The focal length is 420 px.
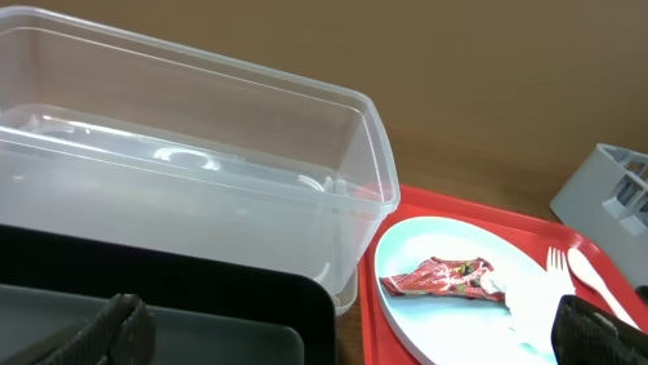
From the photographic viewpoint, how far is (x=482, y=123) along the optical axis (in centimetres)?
64.4

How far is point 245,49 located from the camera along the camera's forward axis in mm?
572

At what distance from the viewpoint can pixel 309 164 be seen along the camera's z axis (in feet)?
1.450

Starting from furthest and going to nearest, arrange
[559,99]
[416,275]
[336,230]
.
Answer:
[559,99]
[416,275]
[336,230]

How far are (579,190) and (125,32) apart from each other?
529mm

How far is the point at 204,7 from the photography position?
21.23 inches

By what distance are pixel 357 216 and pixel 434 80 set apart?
0.408m

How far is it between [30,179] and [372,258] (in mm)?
238

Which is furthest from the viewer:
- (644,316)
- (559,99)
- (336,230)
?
(559,99)

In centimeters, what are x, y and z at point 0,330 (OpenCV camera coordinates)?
(-17.7, 8.1, 24.4)

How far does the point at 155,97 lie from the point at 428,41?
36.7 cm

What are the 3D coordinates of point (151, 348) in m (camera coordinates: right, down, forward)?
(-0.039, 0.038, 0.100)

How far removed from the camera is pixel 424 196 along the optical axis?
457 mm

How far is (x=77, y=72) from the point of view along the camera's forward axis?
383 mm

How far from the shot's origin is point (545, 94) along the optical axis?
24.39 inches

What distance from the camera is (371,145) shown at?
340 millimetres

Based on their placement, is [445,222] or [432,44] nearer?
[445,222]

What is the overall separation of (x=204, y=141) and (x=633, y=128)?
0.679m

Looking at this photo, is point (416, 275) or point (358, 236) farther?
point (416, 275)

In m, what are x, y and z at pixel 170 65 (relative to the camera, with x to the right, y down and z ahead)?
(-0.136, -0.105, 0.380)

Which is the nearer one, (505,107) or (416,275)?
(416,275)

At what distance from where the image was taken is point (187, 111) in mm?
406

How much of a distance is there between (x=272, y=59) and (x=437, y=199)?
29.8 cm
